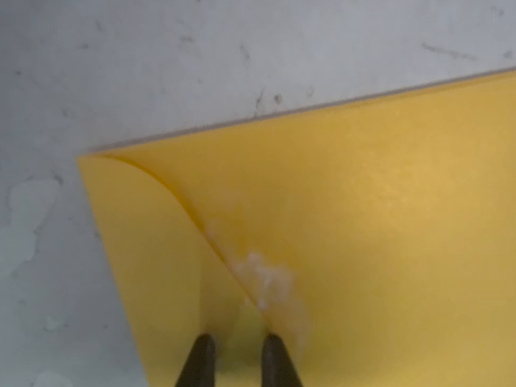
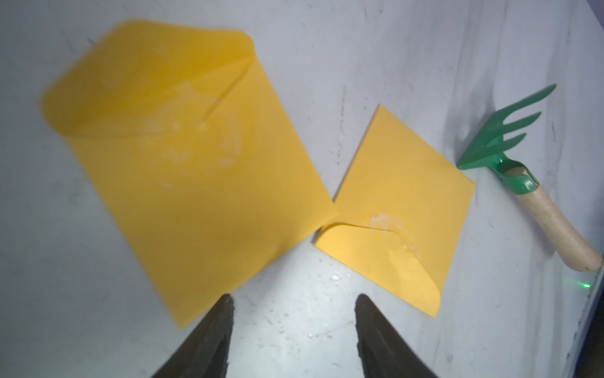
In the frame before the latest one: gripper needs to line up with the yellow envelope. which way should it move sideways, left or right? right
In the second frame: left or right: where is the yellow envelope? left
